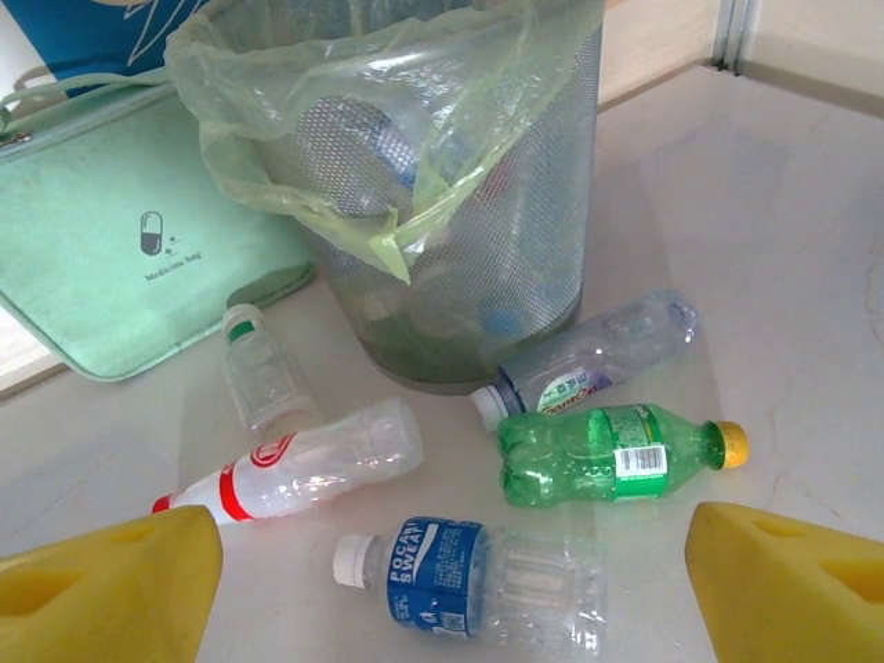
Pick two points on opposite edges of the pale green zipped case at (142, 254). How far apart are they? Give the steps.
Actual size ≈ 23.0 cm
Edges: (62, 104), (190, 344)
Size in the image = √((190 - 62)² + (344 - 104)²) = 272 px
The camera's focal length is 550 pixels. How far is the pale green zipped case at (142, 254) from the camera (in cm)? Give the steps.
Distance from the camera = focal length · actual size / size in the image = 550 · 23.0 / 272 = 46.5 cm
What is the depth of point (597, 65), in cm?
32.8
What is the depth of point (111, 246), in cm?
45.5
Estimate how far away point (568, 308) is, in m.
0.447
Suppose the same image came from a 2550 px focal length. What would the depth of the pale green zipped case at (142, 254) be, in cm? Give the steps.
Distance from the camera = focal length · actual size / size in the image = 2550 · 23.0 / 272 = 215.6 cm
